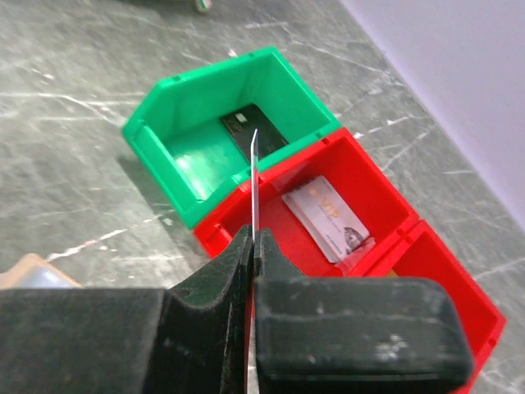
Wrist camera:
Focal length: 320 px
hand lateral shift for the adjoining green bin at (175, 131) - left: 99 millimetres
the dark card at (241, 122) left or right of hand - left
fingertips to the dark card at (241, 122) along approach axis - 229 millimetres
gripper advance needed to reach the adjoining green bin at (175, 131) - 195 millimetres
